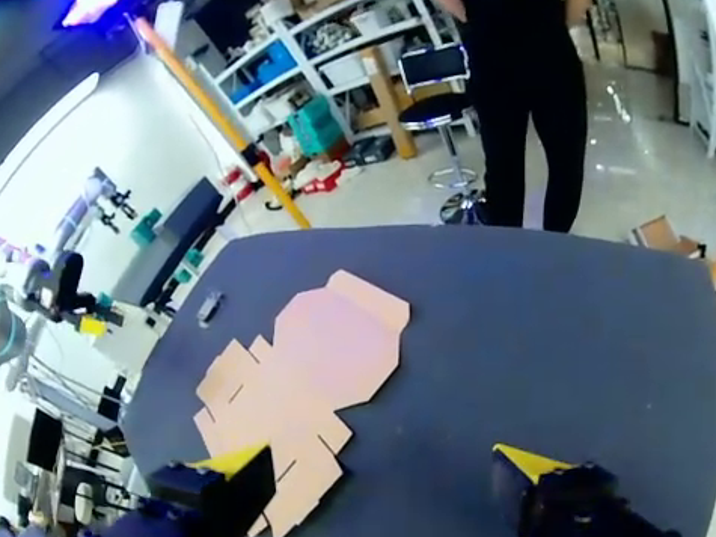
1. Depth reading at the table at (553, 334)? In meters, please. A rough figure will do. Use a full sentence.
By my estimate, the table at (553, 334) is 0.32 meters from the camera.
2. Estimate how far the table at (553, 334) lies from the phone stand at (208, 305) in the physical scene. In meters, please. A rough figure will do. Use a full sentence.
In the real scene, the phone stand at (208, 305) and the table at (553, 334) are separated by 0.73 meters, point to point.
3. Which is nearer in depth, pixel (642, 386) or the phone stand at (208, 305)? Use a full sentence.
Depth-wise, of pixel (642, 386) and the phone stand at (208, 305), the nearer is pixel (642, 386).
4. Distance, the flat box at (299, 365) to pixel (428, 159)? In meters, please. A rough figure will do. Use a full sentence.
The estimated distance from pixel (428, 159) to the flat box at (299, 365) is 2.14 meters.
